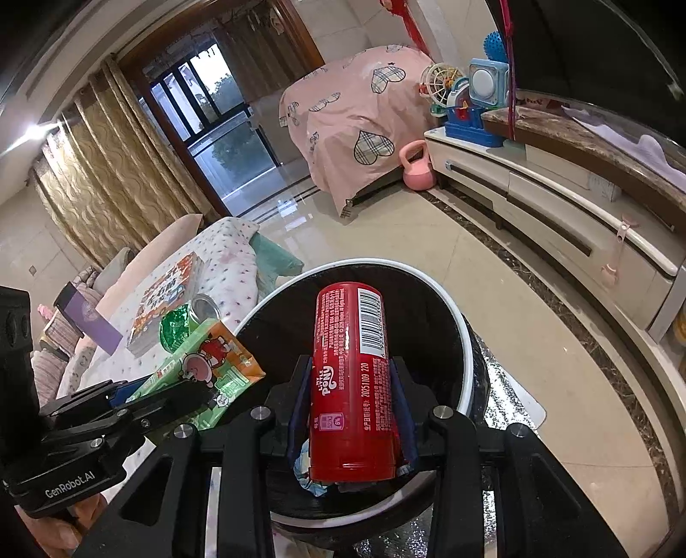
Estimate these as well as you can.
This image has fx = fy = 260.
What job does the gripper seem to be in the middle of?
Throwing items into a trash bin

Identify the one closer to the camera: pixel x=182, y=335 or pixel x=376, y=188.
pixel x=182, y=335

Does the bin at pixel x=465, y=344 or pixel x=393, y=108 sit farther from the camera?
pixel x=393, y=108

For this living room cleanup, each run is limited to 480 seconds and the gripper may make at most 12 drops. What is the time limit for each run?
480 seconds

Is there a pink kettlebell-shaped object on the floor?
Yes, there is.

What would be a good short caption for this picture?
Gripper holding a red can over a bin

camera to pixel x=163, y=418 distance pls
0.097 m

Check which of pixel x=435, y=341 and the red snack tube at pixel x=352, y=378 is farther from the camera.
pixel x=435, y=341

